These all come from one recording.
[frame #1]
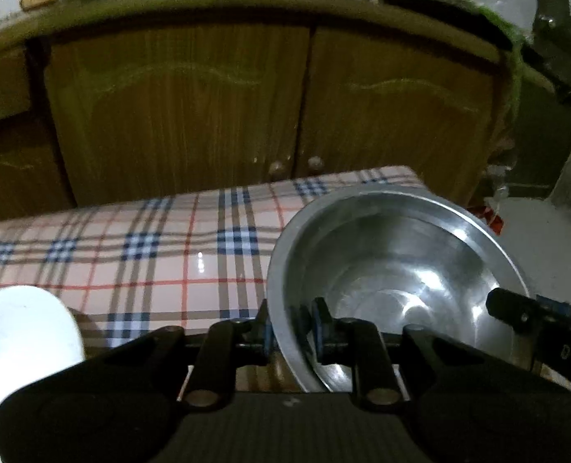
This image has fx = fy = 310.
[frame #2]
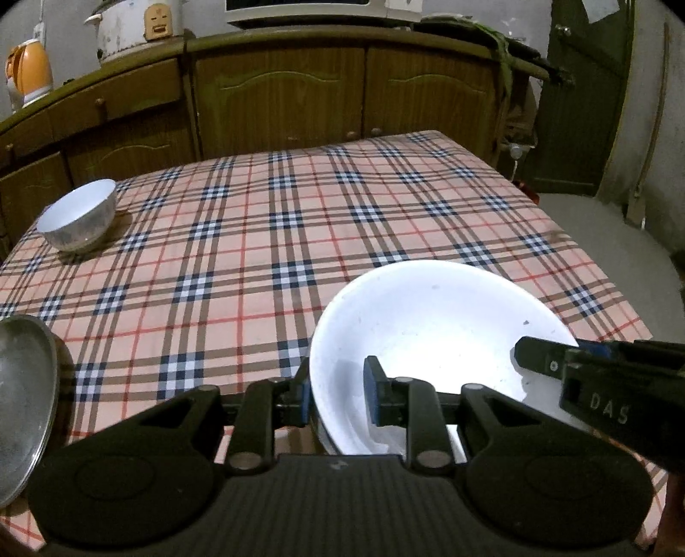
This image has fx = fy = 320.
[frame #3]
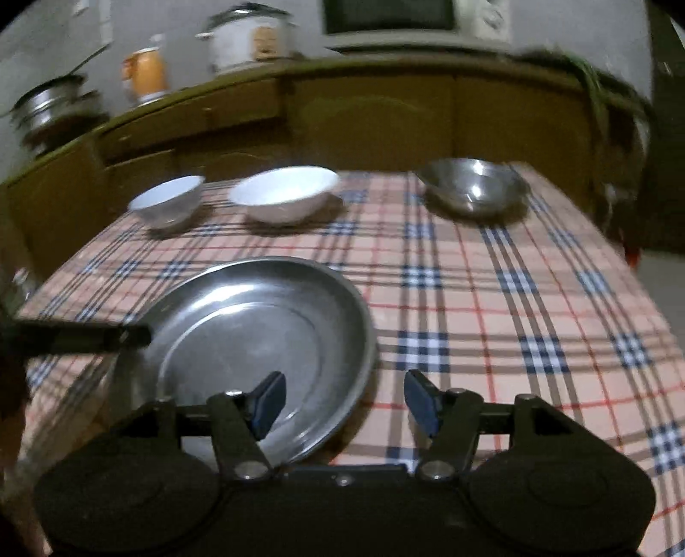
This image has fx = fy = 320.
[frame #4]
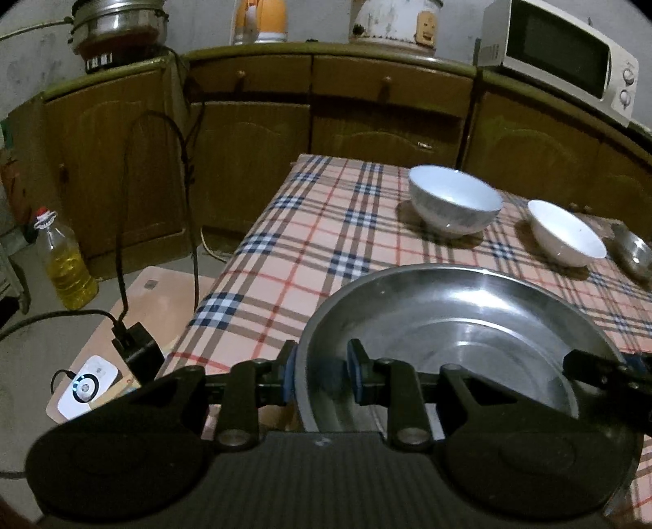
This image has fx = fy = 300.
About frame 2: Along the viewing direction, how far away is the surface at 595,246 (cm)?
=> 119.7 centimetres
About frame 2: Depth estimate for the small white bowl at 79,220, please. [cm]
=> 27.3 centimetres
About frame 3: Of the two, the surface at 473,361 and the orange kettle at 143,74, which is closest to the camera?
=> The surface at 473,361
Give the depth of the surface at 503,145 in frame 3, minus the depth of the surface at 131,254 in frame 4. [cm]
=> -28.0 centimetres
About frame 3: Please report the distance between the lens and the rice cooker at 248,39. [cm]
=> 66.3 centimetres
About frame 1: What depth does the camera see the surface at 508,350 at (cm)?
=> 14.0 centimetres
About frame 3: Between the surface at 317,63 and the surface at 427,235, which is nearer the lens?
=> The surface at 427,235
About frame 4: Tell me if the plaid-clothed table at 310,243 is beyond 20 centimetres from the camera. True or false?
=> True
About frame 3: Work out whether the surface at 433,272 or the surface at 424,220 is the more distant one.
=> The surface at 424,220
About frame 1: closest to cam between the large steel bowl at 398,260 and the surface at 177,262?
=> The large steel bowl at 398,260
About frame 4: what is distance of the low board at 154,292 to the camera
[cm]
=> 43.5 centimetres
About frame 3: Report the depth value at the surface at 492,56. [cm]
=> 55.7 centimetres
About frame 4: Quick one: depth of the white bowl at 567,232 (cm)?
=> 38.6 centimetres
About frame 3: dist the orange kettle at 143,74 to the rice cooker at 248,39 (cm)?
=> 40.3 centimetres
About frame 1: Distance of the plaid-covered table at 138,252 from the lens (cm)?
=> 28.3 centimetres
